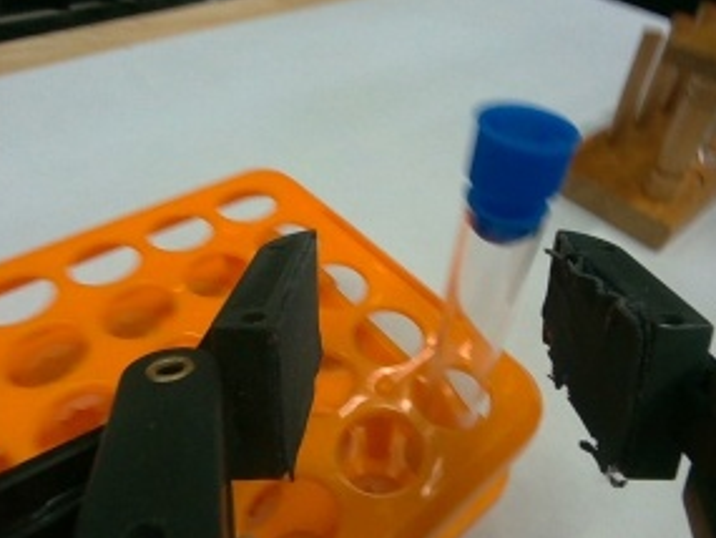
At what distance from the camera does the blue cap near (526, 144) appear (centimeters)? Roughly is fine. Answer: 8 centimeters
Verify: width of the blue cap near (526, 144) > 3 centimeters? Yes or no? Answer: no
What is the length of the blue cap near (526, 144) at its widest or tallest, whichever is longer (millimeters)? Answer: 22 millimeters
